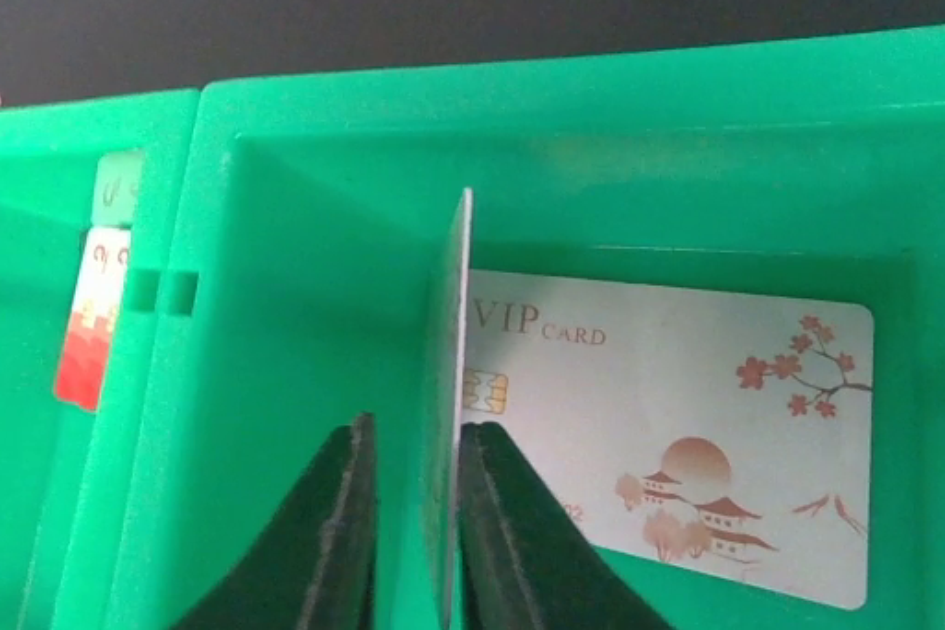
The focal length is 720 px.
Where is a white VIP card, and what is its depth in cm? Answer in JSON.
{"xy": [680, 450], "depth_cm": 14.2}
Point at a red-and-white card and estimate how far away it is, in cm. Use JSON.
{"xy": [91, 330], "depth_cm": 21.6}
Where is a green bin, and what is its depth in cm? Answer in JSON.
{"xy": [551, 109], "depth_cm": 9.2}
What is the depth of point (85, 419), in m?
0.215
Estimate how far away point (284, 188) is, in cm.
12.3
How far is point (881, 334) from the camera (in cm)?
13.2
